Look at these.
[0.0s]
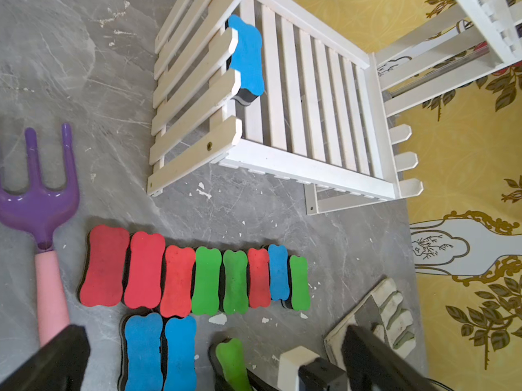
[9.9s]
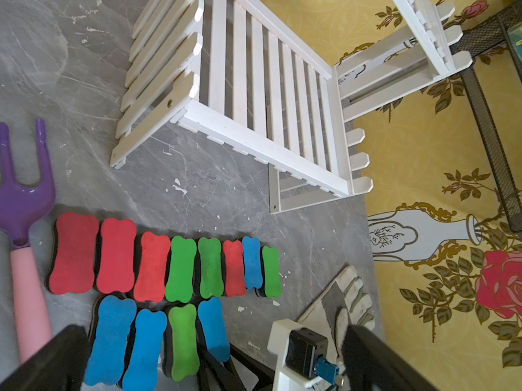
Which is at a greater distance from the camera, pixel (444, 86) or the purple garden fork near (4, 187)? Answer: pixel (444, 86)
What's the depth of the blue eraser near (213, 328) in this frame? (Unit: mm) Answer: approximately 335 millimetres
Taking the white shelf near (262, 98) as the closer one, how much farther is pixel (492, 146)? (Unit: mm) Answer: approximately 350 millimetres
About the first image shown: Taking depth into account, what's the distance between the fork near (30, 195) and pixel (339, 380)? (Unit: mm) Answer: approximately 303 millimetres
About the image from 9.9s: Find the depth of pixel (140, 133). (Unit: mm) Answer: approximately 252 millimetres
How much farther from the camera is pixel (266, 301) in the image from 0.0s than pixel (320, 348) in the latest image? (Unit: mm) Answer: 109 millimetres
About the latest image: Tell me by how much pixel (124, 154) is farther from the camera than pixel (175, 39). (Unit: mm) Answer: approximately 42 millimetres
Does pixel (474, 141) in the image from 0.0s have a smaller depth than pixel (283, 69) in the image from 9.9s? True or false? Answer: false
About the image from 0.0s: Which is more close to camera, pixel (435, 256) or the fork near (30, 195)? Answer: the fork near (30, 195)
